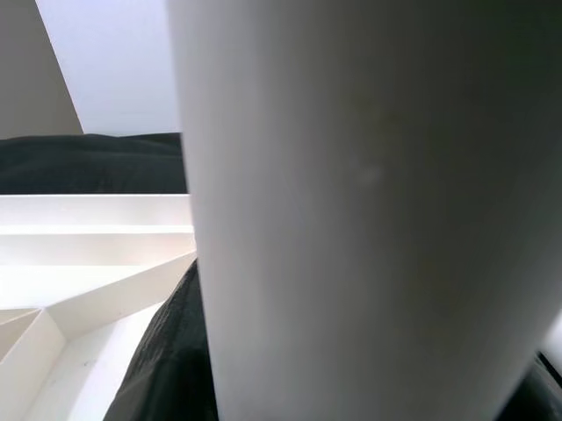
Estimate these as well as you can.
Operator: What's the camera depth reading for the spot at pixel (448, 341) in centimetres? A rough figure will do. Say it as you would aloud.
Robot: Six centimetres
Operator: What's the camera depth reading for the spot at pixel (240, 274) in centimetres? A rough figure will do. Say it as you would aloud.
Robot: Six centimetres
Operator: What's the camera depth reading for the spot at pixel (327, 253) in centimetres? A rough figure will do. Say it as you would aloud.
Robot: Five centimetres
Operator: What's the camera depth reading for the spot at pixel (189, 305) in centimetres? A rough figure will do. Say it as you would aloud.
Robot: Seven centimetres
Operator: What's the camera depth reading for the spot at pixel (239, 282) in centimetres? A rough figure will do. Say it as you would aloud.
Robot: Six centimetres
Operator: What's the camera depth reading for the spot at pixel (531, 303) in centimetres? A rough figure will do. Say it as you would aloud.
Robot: Six centimetres
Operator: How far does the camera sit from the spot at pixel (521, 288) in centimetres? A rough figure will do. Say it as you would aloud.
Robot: Six centimetres
